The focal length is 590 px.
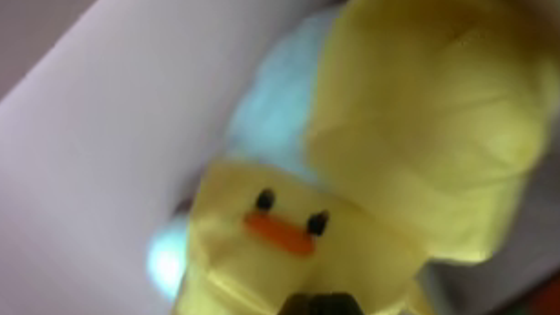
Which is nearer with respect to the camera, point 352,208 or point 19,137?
point 352,208

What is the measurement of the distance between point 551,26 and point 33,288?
0.16 m

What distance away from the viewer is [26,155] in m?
0.17

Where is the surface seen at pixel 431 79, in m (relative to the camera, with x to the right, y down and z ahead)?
(0.026, -0.013, 0.098)

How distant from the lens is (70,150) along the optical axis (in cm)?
16.2

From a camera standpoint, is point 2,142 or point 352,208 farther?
point 2,142

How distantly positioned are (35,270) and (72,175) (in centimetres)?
3.2

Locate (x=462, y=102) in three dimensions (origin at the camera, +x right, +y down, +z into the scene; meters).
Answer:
(0.031, -0.009, 0.097)

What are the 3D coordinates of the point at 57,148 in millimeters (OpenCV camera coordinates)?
(-60, -3, 163)

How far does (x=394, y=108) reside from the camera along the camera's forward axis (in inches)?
3.84

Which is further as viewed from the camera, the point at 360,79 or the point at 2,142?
the point at 2,142

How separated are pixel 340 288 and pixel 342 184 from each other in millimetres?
17

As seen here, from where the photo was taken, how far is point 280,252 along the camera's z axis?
102 mm

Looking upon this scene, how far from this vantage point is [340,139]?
9.9 cm

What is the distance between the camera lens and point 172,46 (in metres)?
0.15

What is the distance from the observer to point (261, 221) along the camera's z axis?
0.10m

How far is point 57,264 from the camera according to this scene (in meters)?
0.17

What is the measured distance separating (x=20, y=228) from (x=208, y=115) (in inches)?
2.58

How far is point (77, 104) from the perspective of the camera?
0.16 m
